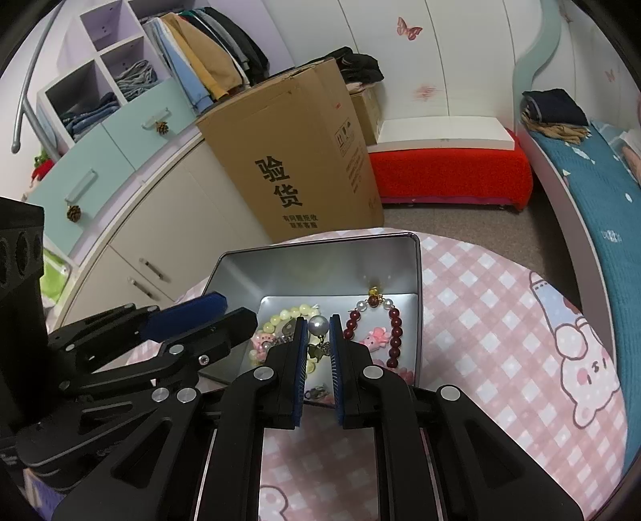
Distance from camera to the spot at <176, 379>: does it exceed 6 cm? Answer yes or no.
Yes
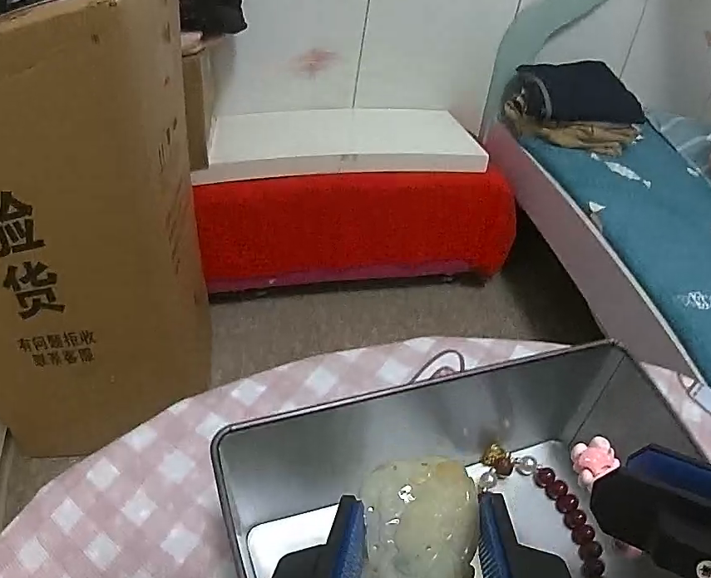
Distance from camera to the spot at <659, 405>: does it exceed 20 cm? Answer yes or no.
No
